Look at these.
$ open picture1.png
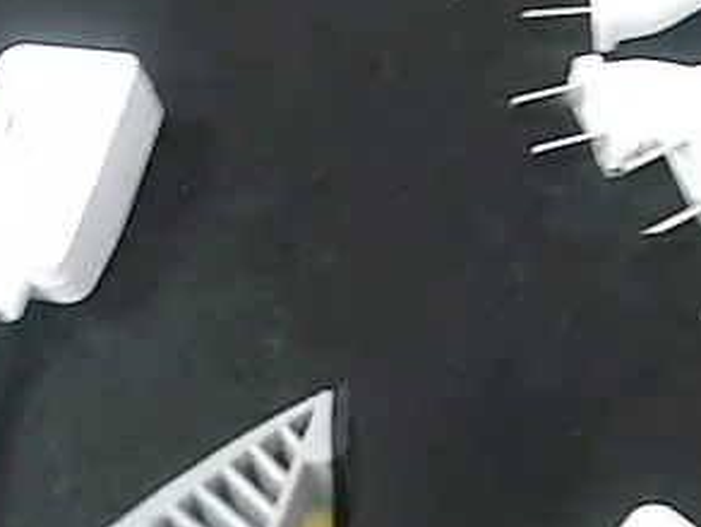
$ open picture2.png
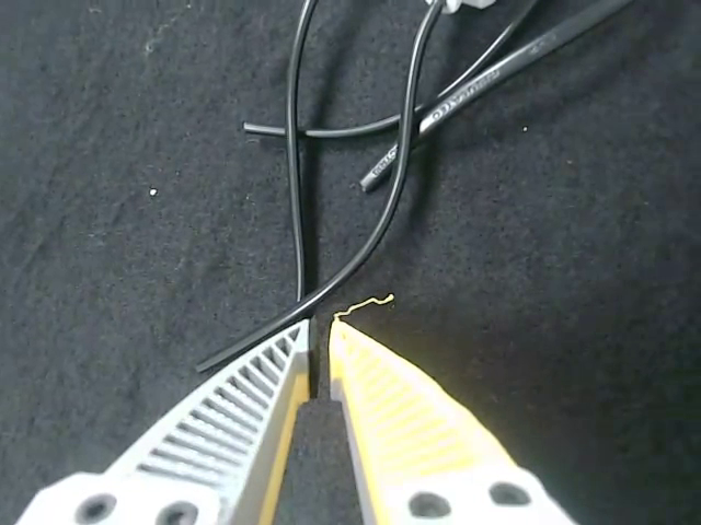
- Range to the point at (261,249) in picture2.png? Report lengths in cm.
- The point at (261,249) in picture2.png sits about 16.2 cm away.
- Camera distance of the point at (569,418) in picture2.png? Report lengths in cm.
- Roughly 13.0 cm.
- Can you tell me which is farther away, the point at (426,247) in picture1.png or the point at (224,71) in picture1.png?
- The point at (224,71) in picture1.png, by depth.
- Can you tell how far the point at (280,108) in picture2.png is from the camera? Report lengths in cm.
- Its depth is about 16.7 cm.
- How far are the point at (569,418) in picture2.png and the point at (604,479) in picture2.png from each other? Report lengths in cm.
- I get 1.7 cm.
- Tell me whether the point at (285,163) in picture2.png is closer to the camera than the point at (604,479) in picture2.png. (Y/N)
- N
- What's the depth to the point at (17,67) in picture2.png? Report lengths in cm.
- Roughly 20.4 cm from the viewpoint.
